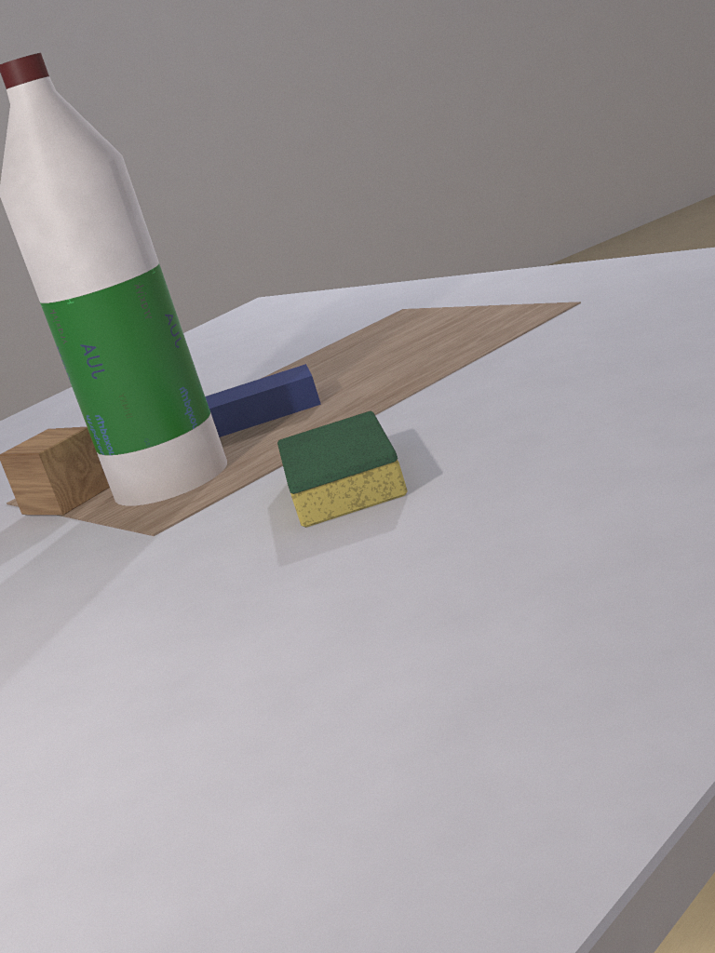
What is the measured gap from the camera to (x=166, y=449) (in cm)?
90.0

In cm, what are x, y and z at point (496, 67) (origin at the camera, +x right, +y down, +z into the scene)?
(45.3, -133.1, 414.7)

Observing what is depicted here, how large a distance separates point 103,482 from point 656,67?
12.986ft

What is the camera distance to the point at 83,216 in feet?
2.777

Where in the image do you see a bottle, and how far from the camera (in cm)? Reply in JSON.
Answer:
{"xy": [103, 295], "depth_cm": 86.2}

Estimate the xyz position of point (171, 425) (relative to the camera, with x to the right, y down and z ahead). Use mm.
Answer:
(-131, -36, 898)

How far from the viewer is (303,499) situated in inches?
30.38

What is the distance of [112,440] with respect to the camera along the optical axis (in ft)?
2.955

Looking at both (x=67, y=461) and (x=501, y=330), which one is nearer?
(x=67, y=461)

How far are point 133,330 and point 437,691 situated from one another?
1.388ft

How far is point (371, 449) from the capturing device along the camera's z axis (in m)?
0.788

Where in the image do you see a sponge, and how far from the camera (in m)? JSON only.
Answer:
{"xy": [341, 468], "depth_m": 0.771}

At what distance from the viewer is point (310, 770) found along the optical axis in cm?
51.7

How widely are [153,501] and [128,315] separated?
13.4 cm

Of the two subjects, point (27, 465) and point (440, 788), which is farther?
point (27, 465)

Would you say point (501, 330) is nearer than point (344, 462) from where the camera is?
No

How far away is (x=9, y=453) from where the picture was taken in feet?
3.133

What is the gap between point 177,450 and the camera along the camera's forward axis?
0.903 metres

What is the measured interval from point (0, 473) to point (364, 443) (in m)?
0.455
